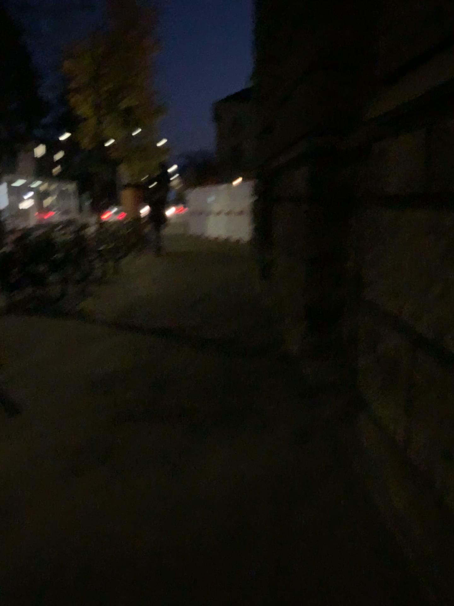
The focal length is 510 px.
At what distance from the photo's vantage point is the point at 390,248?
2236 millimetres

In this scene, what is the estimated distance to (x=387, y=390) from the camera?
89.7 inches

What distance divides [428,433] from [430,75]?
131 centimetres

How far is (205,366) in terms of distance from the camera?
4.14 m

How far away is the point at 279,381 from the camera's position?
375 centimetres

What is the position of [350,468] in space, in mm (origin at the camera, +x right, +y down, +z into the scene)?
(617, 857, 2523)

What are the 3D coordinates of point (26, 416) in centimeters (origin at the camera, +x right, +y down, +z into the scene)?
(-128, 77, 325)

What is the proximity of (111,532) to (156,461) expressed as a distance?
583 millimetres

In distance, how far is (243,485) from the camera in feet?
7.94

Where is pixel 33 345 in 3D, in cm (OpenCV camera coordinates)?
(-186, 47, 489)

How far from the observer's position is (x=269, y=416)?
3172 millimetres

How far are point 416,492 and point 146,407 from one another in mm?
1862

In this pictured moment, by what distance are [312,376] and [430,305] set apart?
2008 mm

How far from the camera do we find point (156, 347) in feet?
15.4

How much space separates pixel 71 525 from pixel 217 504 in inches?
24.9

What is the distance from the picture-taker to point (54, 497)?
235 centimetres

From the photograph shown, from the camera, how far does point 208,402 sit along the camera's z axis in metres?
3.42
